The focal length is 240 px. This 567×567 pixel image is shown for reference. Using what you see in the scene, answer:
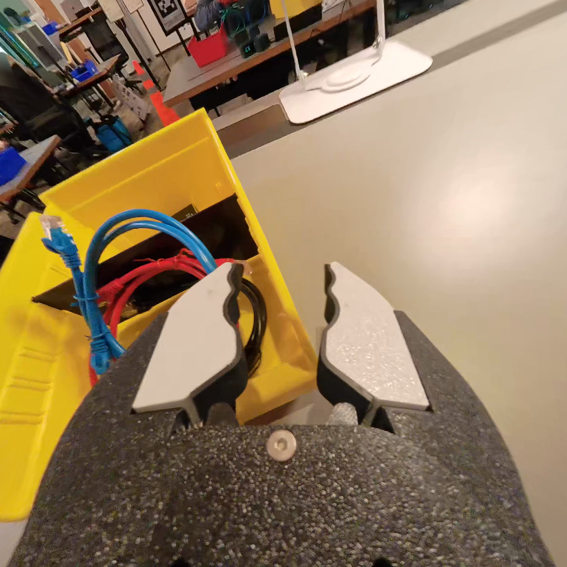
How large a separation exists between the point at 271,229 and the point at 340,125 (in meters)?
0.206

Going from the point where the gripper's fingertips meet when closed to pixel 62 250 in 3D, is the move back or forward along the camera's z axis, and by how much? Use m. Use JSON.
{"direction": "forward", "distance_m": 0.027}

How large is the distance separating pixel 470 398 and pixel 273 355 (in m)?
0.152

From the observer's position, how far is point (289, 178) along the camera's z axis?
0.322 m

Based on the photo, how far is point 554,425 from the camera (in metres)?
0.131

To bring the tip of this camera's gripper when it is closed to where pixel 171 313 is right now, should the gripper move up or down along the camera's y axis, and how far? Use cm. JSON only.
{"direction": "down", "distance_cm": 2.1}

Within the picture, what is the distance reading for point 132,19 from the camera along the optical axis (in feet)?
12.987

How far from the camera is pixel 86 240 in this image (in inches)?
11.50

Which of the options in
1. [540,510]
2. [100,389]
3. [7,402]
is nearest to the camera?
[100,389]

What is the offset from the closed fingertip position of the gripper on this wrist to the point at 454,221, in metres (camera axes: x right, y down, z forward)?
(0.154, -0.046, 0.070)

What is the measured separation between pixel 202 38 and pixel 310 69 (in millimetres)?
1593

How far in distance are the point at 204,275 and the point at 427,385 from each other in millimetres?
174

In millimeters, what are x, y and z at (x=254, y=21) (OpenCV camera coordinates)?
(-195, -1760, 1596)

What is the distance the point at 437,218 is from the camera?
0.221 m

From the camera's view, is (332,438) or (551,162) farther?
(551,162)

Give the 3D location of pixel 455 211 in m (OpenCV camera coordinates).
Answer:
(0.158, -0.066, 0.218)

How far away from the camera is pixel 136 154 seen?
26.3 cm

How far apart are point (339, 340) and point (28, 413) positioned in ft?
0.750

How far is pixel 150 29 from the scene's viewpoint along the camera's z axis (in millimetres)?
4205

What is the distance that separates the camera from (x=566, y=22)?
315 mm

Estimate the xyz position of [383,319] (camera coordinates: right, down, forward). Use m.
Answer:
(0.037, 0.013, 0.087)

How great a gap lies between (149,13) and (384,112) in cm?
638.4

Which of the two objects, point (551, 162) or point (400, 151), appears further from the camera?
point (400, 151)

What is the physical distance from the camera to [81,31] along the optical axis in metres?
3.684

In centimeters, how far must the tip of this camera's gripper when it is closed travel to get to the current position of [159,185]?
24.0

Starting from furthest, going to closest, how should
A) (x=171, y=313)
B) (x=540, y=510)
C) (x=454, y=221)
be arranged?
(x=454, y=221), (x=540, y=510), (x=171, y=313)

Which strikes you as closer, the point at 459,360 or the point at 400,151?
the point at 459,360
